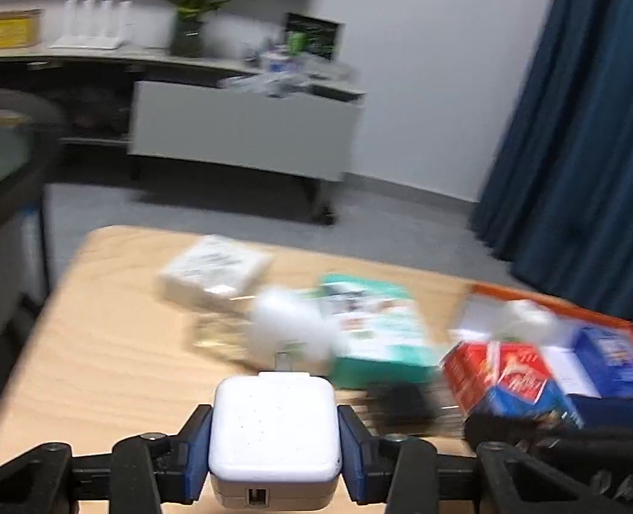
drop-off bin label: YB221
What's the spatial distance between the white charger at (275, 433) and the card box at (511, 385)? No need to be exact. 114mm
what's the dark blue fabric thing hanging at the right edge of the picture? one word curtain
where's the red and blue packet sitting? it's in the white tray with the orange rim, on the right side of the table.
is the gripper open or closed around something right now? closed around something
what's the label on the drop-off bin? YB221
